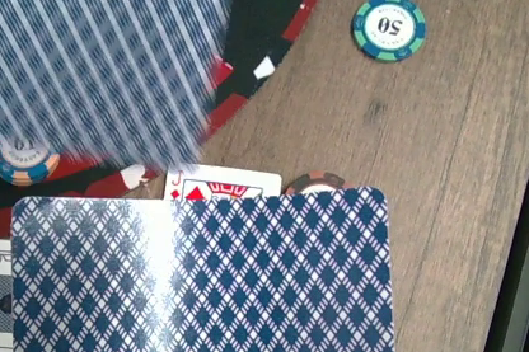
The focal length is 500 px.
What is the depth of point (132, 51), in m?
0.07
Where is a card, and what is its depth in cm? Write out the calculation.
Location: (197, 181)
Edges: (165, 182), (280, 182)
Span in the image = 280 - 165 = 115 px
True span ≈ 6.2 cm
Distance = focal length * true span / span in the image = 500 * 6.2 / 115 = 27.0 cm
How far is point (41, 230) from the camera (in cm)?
7.6
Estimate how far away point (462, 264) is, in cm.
25.9
